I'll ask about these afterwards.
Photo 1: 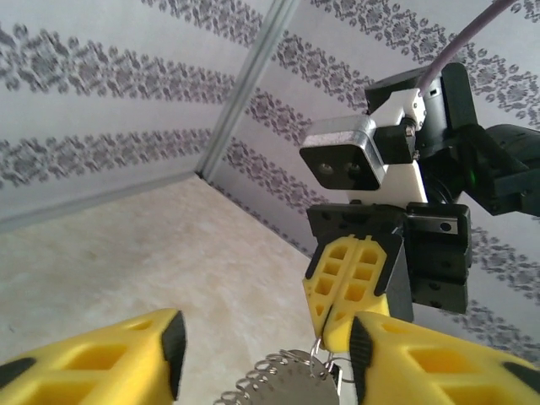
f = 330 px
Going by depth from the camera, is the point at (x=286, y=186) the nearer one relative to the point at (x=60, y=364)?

no

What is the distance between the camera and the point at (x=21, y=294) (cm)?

about 35.5 centimetres

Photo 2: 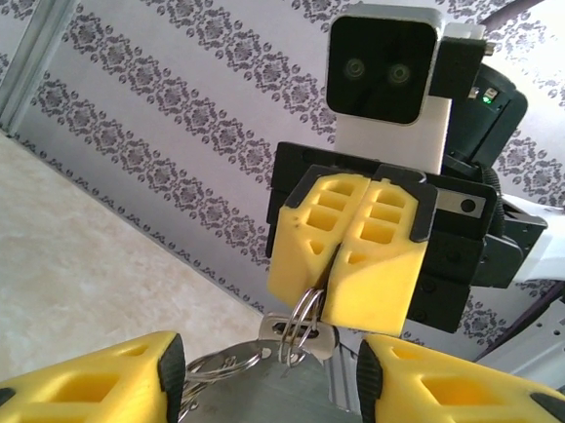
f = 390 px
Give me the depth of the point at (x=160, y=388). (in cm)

about 7.7 centimetres

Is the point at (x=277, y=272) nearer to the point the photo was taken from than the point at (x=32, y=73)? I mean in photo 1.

no

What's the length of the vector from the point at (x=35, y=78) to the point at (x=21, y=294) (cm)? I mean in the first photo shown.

about 24.0 centimetres

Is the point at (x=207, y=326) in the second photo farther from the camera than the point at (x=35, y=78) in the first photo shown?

yes

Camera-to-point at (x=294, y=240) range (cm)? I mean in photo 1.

about 83.2 centimetres

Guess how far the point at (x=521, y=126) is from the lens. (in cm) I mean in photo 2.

about 64.9 centimetres

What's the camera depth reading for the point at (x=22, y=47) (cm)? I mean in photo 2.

about 62.9 centimetres

